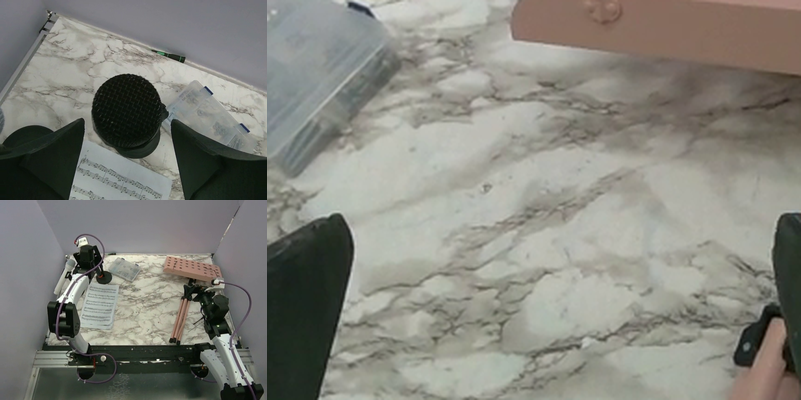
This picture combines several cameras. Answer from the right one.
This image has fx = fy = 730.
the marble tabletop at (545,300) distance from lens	43.6cm.
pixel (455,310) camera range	45.2cm.
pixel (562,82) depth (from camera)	52.5cm.
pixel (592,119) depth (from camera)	49.8cm.
